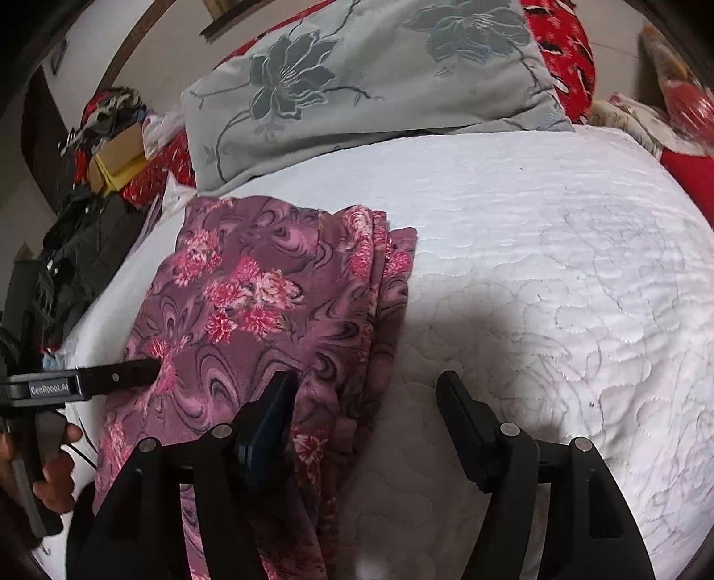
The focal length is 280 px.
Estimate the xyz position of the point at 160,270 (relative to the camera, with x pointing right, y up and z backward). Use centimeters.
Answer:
(-16.9, 2.9, -18.5)

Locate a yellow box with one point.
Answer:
[115,165]

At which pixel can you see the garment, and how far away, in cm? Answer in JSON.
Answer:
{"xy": [267, 303], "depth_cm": 12.5}

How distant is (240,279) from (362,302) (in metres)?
0.070

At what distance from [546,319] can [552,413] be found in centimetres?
4.5

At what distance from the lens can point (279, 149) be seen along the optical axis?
35.1 centimetres

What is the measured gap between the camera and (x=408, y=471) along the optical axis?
0.093 metres

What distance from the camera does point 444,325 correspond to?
0.127m

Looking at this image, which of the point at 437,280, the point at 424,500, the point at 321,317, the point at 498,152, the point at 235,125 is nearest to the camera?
the point at 424,500

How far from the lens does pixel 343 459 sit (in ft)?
0.308

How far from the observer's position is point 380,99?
10.53 inches

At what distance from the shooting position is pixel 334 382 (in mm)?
98

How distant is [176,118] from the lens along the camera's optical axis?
0.512 metres

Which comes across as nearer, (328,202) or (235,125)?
(328,202)

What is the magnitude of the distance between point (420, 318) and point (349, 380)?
0.051 meters

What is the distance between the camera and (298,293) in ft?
0.418

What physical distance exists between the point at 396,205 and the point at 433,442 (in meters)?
0.170

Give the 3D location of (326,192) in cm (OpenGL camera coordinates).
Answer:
(-3.6, 11.4, -25.9)
